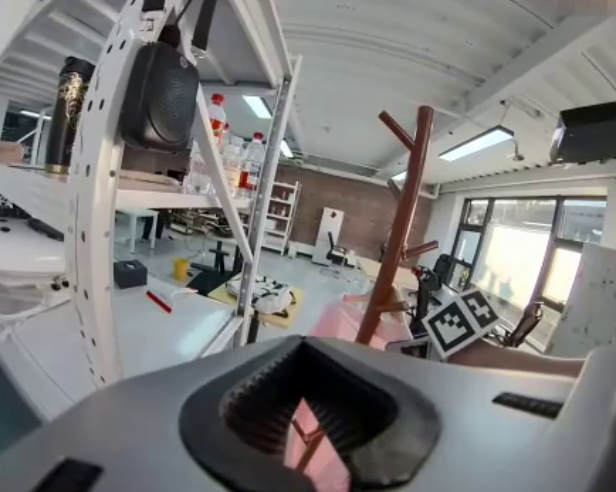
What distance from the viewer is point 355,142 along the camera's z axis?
3.852 meters

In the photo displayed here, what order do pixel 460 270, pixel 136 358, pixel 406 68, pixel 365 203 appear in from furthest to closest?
pixel 365 203 > pixel 460 270 > pixel 406 68 > pixel 136 358

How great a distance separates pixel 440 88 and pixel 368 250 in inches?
177.01

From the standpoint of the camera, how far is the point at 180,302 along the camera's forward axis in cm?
74.1

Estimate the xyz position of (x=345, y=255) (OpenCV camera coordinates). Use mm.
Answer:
(933, 249, 5268)

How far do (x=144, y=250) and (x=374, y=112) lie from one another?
186.09 inches

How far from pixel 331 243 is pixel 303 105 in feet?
10.730

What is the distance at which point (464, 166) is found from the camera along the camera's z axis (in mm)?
3514

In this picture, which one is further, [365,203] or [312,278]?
[365,203]

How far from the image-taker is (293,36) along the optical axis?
4.494ft

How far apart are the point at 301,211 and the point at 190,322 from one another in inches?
205.58

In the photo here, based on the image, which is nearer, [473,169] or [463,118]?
[463,118]

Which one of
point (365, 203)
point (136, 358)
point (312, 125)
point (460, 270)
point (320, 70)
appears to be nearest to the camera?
point (136, 358)

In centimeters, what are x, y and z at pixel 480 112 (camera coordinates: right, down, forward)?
(160.1, -120.7, 145.7)

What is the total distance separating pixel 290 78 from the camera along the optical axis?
0.611m

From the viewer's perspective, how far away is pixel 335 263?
5725 millimetres

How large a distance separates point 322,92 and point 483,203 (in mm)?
4213

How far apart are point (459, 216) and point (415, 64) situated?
4.377m

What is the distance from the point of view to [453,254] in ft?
15.803

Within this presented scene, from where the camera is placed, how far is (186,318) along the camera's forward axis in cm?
67.3

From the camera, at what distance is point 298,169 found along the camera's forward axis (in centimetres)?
552.4

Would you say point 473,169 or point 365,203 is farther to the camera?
point 365,203

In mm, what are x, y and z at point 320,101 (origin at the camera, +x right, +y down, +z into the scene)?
(173, -1968, 2557)
